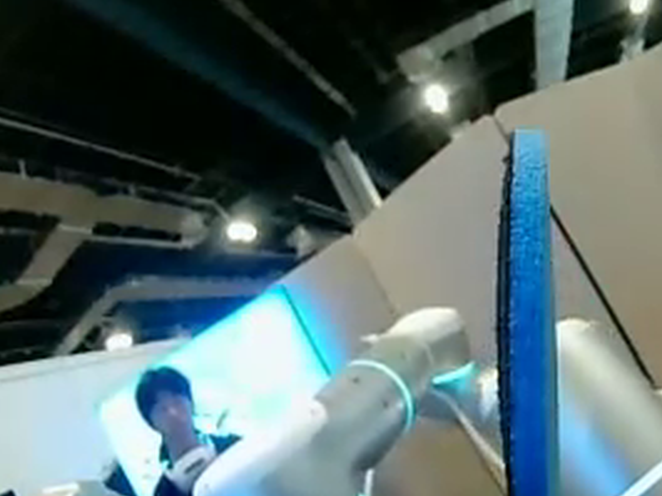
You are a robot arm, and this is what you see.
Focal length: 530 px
Seen from the camera, the spot at <98, 410> lies at a depth of 2.37 m.
Seen from the camera, the spot at <270, 103> lies at a depth of 5.24 m.
Seen from the camera, the spot at <150, 28> lies at a depth of 3.81 m.
Seen from the camera, the spot at <359, 185> lies at a depth of 6.07 m.
Seen from the camera, the spot at <207, 392> lies at a depth of 2.10 m.
